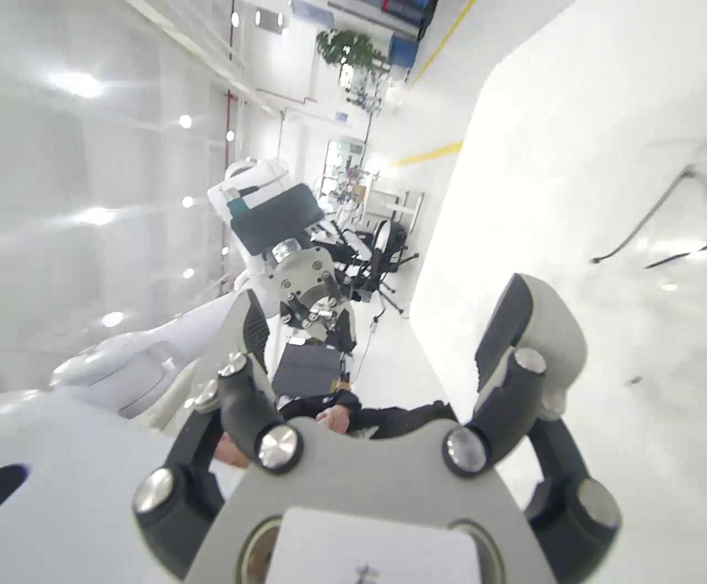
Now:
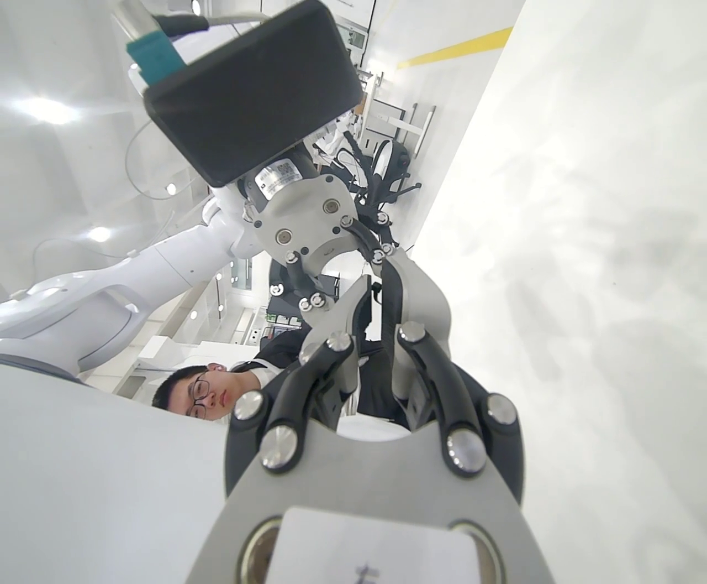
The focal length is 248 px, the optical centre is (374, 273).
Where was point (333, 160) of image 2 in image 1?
[338, 239]
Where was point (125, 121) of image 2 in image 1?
[160, 216]
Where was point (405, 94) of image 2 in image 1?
[398, 185]
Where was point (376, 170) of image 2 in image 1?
[377, 245]
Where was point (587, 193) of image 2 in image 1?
[515, 251]
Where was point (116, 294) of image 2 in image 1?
[161, 349]
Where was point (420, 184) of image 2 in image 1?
[417, 255]
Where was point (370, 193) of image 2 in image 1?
[372, 265]
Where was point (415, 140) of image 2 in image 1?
[409, 219]
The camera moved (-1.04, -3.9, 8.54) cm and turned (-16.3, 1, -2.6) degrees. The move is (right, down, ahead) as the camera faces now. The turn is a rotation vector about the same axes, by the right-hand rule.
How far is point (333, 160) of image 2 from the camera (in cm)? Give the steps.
Match in image 1: (338, 239)
Lens distortion: small
With the camera's turn undone = (338, 239) rotated by (16.3, -1, 2.6) degrees = (334, 160)
Parallax in x = 334 - 333 = 1 px, too small to triangulate
Depth by eye ~ 281.7 cm
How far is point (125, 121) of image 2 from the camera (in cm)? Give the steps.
Match in image 1: (160, 216)
Lens distortion: small
With the camera's turn undone = (160, 216) rotated by (16.3, -1, 2.6) degrees = (130, 121)
Parallax in x = 130 - 125 = 5 px, too small to triangulate
Depth by eye ~ 377.4 cm
